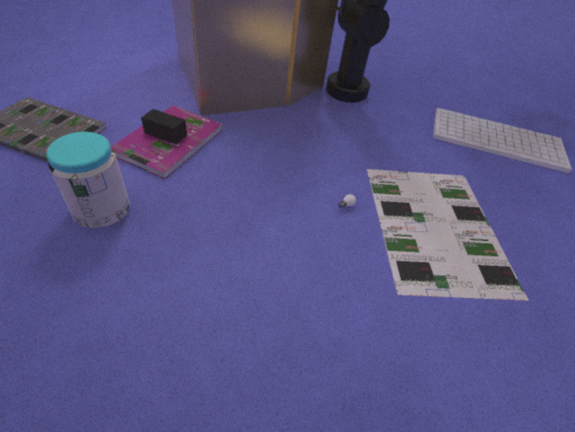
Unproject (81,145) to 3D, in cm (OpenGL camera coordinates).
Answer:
(-29.6, 10.1, -52.9)

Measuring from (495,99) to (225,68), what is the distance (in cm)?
75.8

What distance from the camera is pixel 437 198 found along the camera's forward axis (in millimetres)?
720

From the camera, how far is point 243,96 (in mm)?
843

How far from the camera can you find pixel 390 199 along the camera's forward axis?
705 mm

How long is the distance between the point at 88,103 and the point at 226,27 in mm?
364

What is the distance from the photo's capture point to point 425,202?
0.71 metres

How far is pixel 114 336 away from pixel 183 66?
0.72 metres

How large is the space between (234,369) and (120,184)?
329 mm

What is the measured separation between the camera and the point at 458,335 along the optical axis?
52.2 centimetres

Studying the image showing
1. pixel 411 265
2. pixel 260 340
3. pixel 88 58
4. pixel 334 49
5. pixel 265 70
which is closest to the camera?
pixel 260 340

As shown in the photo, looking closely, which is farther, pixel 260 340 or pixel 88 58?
pixel 88 58

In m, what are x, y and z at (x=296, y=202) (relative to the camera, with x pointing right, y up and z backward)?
(0.016, 0.026, -0.676)

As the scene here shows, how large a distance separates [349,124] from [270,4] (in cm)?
30.5

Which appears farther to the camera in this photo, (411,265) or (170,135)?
(170,135)

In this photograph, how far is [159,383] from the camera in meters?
0.44

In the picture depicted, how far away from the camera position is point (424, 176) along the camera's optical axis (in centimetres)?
76.3

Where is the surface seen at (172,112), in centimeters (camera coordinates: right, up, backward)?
(-25.3, 22.8, -80.9)

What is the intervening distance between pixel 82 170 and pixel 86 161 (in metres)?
0.01

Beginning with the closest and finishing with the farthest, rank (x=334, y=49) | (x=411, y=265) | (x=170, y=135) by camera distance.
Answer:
(x=411, y=265) < (x=170, y=135) < (x=334, y=49)

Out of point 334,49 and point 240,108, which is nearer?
point 240,108

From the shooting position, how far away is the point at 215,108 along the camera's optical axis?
839 mm

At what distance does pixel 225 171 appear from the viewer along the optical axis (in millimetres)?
715
